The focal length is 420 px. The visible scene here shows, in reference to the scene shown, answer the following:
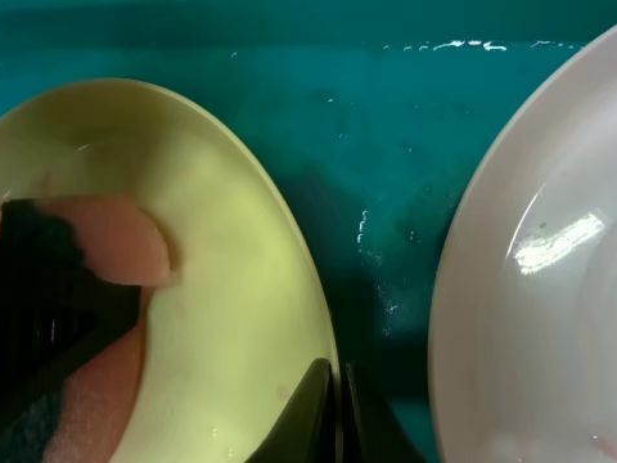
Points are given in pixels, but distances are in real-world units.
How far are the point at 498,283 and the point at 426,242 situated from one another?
0.077ft

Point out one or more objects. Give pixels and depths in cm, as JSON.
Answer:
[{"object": "tray floor", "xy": [379, 143], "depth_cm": 13.1}, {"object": "white plate", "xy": [598, 259], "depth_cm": 10.3}]

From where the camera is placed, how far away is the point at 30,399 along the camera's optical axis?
98mm

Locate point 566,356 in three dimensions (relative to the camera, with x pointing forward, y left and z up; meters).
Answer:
(0.103, -0.067, -0.032)

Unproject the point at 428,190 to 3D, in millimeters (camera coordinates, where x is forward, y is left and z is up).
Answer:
(124, -37, 12)

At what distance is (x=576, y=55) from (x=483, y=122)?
1.18 inches

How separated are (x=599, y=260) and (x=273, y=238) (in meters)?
0.09

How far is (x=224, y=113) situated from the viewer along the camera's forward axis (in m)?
0.15

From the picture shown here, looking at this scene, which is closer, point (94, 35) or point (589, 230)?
point (589, 230)

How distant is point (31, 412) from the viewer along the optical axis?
0.11 metres

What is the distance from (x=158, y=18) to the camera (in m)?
0.16

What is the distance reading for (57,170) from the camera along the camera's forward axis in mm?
151

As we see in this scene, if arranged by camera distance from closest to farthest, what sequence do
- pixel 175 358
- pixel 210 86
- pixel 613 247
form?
pixel 613 247
pixel 175 358
pixel 210 86

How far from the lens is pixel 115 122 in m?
0.14

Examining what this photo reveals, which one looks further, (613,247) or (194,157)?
(194,157)

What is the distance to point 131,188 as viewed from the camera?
0.14m

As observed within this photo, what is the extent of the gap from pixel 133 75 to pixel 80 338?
10.6 centimetres

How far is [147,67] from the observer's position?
16.4cm
